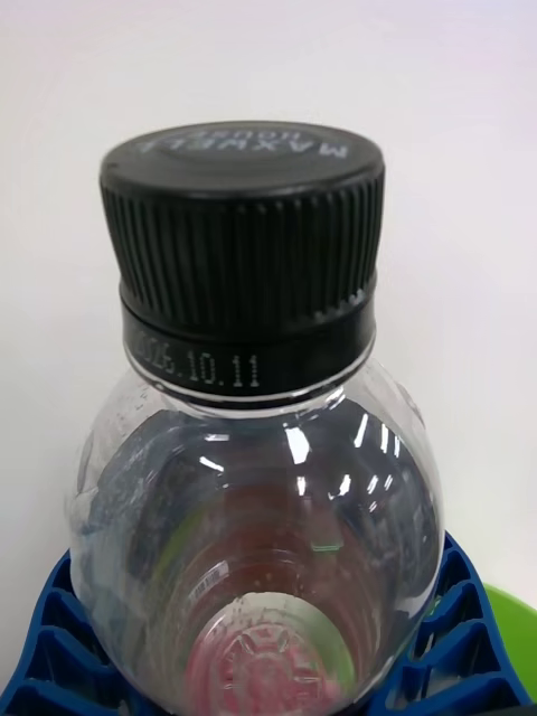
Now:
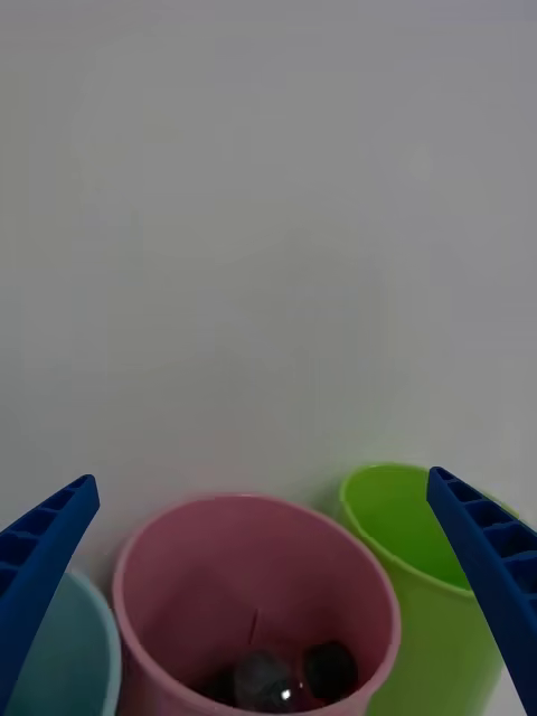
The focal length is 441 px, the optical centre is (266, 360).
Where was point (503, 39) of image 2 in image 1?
out of view
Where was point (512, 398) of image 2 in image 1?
out of view
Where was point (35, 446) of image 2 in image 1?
out of view
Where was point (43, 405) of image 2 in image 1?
out of view
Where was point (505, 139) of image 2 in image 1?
out of view
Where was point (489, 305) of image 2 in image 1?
out of view
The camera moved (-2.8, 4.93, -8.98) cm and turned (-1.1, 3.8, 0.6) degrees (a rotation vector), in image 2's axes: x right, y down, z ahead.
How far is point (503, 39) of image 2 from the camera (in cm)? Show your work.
Match in image 1: out of view, so can't triangulate
Depth by eye ~ 36.8 cm
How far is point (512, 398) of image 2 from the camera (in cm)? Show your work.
Match in image 1: out of view, so can't triangulate
Depth by eye ~ 52.5 cm
